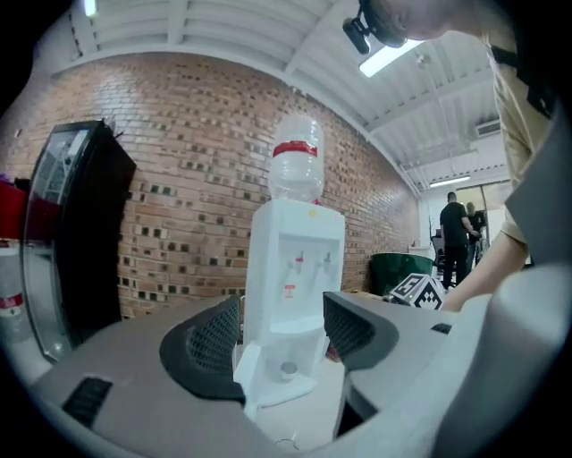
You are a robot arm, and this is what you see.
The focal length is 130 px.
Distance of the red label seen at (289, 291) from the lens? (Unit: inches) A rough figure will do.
Approximately 16 inches
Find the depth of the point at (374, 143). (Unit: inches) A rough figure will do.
Approximately 74 inches
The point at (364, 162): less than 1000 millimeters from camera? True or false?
False
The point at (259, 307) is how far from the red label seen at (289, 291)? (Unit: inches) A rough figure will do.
Approximately 4 inches
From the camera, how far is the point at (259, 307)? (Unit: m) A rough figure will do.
Approximately 0.37 meters
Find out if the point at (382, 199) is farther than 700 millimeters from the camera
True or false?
True
